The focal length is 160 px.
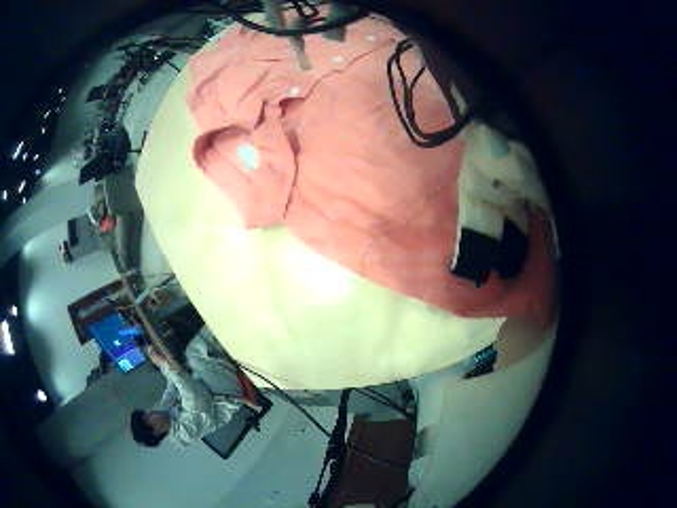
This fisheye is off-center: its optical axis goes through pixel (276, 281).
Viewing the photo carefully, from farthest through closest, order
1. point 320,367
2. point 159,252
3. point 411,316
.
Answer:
point 159,252 > point 320,367 > point 411,316

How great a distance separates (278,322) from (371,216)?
19.7 centimetres

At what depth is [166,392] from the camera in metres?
0.94

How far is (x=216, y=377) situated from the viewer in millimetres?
915

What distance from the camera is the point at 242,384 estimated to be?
3.426 ft

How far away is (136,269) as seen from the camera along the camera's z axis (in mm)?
3128

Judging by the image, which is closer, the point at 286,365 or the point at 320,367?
the point at 320,367

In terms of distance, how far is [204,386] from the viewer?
2.818 ft

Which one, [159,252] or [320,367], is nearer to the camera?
[320,367]

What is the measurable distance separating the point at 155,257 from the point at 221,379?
2.54m

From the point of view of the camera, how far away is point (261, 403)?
1129mm

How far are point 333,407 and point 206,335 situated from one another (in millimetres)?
1480

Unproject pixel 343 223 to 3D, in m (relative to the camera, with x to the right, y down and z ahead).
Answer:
(0.061, -0.053, 0.133)

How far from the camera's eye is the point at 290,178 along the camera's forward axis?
14.2 centimetres

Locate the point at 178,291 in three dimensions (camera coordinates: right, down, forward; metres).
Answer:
(-1.513, 0.146, 2.200)

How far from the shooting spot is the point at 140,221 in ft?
7.66

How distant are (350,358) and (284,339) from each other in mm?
110

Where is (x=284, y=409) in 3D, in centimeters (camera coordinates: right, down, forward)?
(9.7, 164.1, 167.6)

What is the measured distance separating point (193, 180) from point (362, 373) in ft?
1.38

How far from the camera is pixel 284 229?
0.597 feet

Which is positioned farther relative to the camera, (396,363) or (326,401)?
(326,401)

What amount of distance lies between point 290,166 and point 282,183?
0.068 ft

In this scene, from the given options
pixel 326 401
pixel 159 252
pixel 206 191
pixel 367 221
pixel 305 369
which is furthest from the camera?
pixel 159 252
